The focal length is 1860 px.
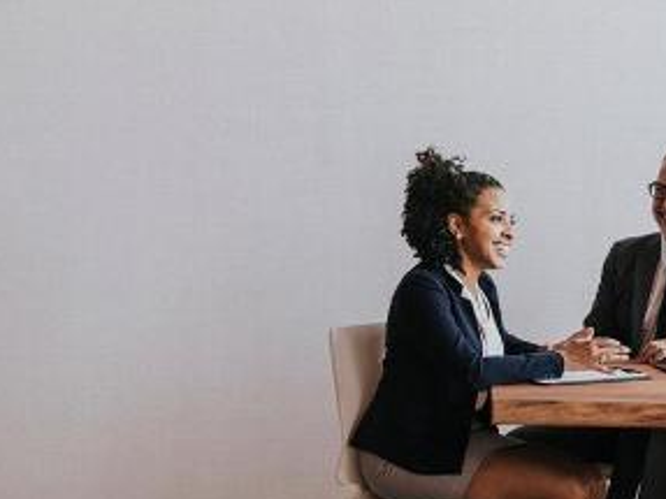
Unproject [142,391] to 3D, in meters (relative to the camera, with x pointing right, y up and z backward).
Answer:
(-0.60, -0.45, -5.92)

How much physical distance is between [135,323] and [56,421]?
1.32 ft

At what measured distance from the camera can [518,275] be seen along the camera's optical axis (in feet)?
19.1

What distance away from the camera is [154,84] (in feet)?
19.2

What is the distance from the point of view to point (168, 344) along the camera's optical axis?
5910mm

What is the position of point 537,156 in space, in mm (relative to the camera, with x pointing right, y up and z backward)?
(637, 289, -5818)

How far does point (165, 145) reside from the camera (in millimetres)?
5864

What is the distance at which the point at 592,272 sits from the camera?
5.81 meters

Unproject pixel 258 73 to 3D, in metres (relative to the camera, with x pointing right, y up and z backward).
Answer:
(-0.23, 0.55, -5.84)

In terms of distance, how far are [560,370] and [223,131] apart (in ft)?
6.16

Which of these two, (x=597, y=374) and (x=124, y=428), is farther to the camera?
(x=124, y=428)

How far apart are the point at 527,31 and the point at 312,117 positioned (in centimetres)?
72

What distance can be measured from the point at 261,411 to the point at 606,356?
1565 millimetres

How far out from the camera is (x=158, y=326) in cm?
590

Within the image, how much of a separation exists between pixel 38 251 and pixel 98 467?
712 mm

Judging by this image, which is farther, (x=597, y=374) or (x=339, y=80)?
(x=339, y=80)

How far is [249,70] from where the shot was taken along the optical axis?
5845mm

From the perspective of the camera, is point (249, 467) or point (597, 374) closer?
point (597, 374)

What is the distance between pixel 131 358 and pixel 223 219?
0.53 meters

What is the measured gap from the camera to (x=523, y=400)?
13.2 feet

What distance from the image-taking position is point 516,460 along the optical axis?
4.57 metres
